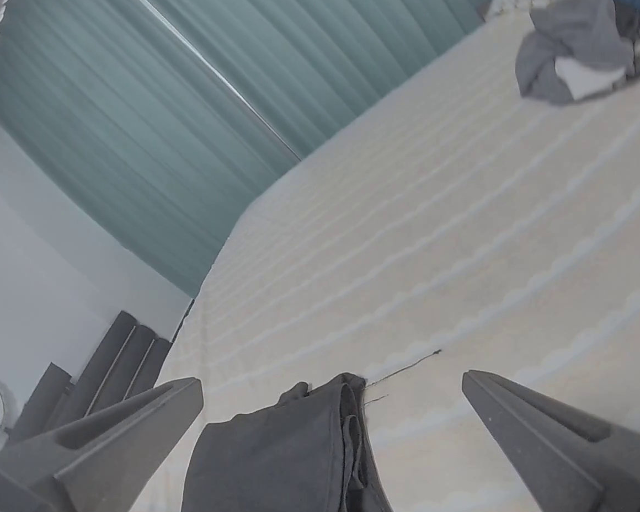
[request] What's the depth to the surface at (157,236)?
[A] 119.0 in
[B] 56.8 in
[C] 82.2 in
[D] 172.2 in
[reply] C
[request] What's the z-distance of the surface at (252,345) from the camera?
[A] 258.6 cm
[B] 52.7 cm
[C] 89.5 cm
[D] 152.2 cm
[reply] B
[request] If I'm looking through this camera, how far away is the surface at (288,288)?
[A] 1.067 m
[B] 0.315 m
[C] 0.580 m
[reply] C
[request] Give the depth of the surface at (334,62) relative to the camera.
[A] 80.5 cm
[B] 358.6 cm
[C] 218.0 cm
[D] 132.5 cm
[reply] D
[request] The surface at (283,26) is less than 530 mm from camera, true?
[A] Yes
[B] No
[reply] B
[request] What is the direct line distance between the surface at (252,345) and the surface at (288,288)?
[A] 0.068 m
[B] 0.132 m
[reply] B
